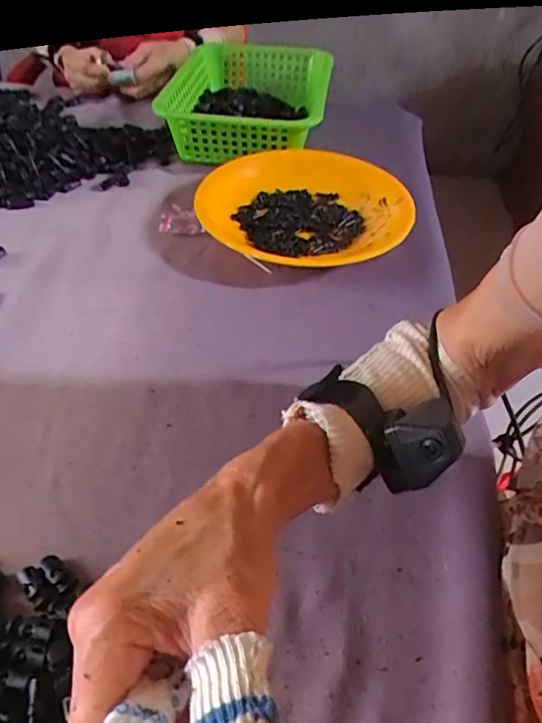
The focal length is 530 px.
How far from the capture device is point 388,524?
37.2cm

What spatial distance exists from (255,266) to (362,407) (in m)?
0.307

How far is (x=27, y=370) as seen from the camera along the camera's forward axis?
459 mm

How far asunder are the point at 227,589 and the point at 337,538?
0.666 ft

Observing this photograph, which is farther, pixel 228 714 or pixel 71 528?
pixel 71 528

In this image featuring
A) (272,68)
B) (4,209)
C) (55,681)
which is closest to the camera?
(55,681)

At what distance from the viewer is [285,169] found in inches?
26.25

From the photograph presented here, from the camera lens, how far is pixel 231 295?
1.782ft

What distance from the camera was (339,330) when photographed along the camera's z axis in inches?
20.21

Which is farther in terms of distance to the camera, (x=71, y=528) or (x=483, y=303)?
(x=71, y=528)

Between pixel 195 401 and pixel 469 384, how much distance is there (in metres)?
0.218

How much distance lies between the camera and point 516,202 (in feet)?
5.419

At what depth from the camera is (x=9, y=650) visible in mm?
294

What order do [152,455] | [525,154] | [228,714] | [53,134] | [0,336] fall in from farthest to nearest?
[525,154], [53,134], [0,336], [152,455], [228,714]

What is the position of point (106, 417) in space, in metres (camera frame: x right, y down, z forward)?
(-0.134, 0.046, 0.432)

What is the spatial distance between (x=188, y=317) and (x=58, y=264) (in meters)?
0.156

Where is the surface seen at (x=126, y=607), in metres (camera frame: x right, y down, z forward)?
(-0.048, 0.082, 0.175)

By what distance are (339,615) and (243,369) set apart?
21.7 cm

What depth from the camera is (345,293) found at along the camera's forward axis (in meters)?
0.537

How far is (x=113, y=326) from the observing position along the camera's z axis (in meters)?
0.506

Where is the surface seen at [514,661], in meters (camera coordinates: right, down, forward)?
(0.136, 0.167, 0.294)

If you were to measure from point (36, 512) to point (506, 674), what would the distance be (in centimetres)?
31.2

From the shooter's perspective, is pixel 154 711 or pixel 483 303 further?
pixel 483 303
